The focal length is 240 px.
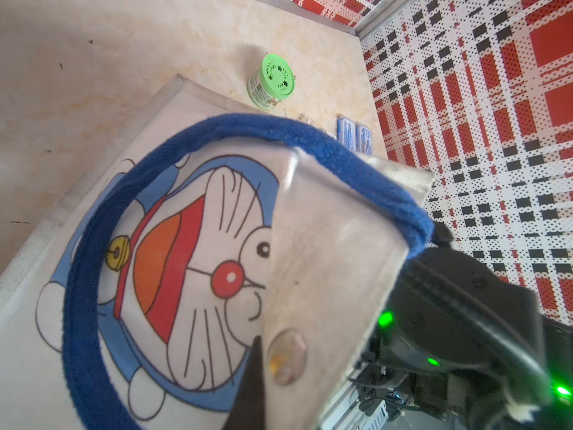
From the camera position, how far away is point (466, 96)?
611mm

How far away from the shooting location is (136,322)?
0.405 feet

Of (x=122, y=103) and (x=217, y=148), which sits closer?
(x=217, y=148)

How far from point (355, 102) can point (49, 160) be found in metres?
0.64

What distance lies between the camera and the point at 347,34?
672mm

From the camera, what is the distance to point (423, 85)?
0.67 meters

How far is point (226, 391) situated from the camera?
0.10 m

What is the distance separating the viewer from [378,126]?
2.309ft

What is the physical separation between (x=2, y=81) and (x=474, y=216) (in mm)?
890

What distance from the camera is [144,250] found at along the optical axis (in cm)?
13.7

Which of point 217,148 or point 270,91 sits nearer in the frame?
point 217,148

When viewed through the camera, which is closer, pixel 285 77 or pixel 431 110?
pixel 285 77

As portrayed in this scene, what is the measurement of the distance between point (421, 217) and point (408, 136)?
2.399 feet

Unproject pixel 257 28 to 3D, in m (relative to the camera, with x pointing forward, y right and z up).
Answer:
(0.458, -0.058, 0.338)

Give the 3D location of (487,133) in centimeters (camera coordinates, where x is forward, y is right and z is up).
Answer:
(59.9, 46.5, 17.9)

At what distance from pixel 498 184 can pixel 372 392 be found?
0.53 m

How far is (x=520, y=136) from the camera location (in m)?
0.56

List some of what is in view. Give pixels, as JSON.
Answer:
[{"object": "fuzzy blue strap", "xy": [77, 282]}]
